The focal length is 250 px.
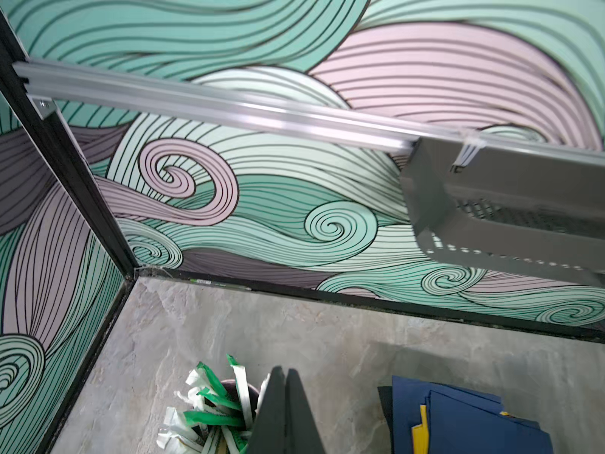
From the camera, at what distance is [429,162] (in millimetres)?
287

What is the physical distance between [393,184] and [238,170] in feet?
0.81

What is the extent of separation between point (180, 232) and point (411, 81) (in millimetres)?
455

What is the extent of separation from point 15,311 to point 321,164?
0.48 metres

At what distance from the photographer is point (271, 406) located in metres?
0.07

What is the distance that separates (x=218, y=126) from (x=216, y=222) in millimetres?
189

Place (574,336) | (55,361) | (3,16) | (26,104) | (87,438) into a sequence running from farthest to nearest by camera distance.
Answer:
(574,336)
(55,361)
(87,438)
(26,104)
(3,16)

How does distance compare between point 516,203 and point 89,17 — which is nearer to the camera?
point 89,17

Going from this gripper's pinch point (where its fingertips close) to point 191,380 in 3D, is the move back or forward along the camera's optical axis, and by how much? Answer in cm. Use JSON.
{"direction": "forward", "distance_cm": 16.7}

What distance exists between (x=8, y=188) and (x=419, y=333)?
2.455 feet

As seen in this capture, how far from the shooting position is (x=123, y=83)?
28.2 cm

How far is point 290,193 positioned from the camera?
43.2cm

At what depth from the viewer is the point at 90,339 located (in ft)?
1.57

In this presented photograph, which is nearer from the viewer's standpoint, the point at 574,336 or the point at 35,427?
the point at 35,427

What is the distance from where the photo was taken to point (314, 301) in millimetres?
588

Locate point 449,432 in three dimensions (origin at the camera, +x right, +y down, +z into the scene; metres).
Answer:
(0.229, 0.302, 0.413)

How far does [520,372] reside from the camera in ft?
1.87

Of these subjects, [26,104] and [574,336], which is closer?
[26,104]

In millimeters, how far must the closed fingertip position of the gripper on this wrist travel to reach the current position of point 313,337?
471

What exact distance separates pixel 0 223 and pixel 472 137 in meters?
0.60

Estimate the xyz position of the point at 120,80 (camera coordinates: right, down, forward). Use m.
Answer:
(-0.214, -0.160, 0.283)

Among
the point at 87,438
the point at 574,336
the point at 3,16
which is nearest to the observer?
the point at 3,16

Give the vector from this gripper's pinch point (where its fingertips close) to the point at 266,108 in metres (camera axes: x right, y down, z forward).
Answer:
(-0.036, -0.186, 0.215)

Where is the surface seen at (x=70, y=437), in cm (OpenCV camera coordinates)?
(-36.6, 30.9, 36.0)

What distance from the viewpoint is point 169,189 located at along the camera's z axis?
42.6cm

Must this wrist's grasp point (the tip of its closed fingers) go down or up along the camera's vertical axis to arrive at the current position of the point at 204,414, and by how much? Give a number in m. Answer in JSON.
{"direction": "down", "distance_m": 0.142}

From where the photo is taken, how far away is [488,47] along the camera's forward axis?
0.28 m
